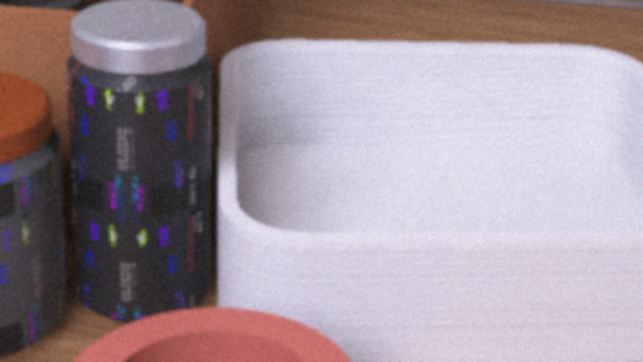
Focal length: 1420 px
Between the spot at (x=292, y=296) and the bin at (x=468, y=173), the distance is 21 centimetres.
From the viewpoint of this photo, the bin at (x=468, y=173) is 79 centimetres away.
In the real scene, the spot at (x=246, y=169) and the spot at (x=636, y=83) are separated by 22 centimetres, point to point.
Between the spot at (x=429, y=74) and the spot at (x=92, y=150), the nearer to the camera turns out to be the spot at (x=92, y=150).
